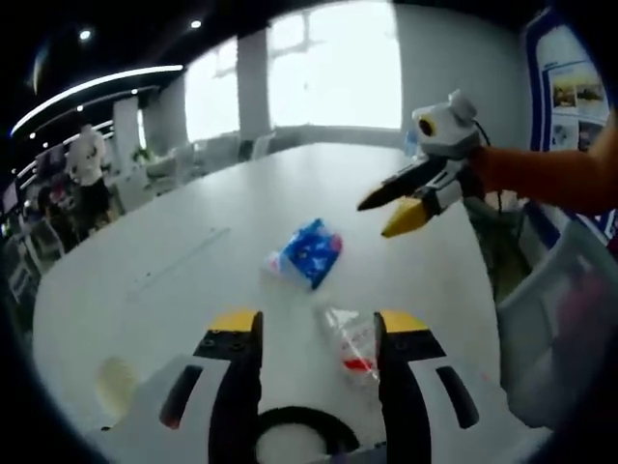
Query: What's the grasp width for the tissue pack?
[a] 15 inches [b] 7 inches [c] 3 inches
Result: [c] 3 inches
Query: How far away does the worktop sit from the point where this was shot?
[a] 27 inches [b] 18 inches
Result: [b] 18 inches
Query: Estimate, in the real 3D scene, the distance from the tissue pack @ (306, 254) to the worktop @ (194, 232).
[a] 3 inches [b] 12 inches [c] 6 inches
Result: [b] 12 inches
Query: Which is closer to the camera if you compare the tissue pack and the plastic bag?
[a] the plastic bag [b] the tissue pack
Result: [a] the plastic bag
